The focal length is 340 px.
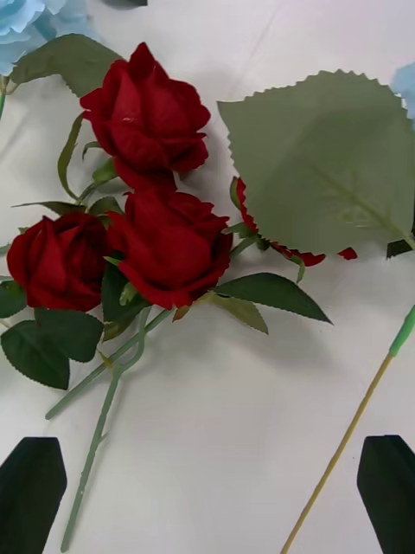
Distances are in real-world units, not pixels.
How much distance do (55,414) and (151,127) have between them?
24.9 cm

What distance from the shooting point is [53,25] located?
248 mm

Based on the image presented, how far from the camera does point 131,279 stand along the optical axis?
0.202m

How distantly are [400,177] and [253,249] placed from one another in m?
0.112

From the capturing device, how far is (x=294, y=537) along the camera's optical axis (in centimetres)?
23.5

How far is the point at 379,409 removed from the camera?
8.87 inches

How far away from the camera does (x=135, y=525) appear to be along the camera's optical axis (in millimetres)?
269

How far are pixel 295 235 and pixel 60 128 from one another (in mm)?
255

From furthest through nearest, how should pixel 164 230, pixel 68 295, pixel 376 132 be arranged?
pixel 68 295, pixel 164 230, pixel 376 132

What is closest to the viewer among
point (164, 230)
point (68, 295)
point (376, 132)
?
point (376, 132)

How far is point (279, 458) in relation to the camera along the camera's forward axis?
24.1 cm

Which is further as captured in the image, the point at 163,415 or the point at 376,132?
the point at 163,415

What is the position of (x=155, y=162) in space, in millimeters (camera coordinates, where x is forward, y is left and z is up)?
(242, 34, 83)

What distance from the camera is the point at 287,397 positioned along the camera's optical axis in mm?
243

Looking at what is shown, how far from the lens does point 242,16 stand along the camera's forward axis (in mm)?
270

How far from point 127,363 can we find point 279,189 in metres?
0.178

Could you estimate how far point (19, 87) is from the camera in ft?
1.092

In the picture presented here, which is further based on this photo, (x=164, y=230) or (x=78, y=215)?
(x=78, y=215)

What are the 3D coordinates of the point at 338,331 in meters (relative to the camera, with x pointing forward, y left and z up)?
(0.236, -0.094, -0.037)

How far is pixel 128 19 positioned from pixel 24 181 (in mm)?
175

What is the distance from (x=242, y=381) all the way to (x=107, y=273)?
0.417 ft

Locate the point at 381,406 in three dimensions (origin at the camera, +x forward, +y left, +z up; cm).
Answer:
(22.5, -11.9, -8.6)

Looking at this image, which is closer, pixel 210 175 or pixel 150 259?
pixel 150 259
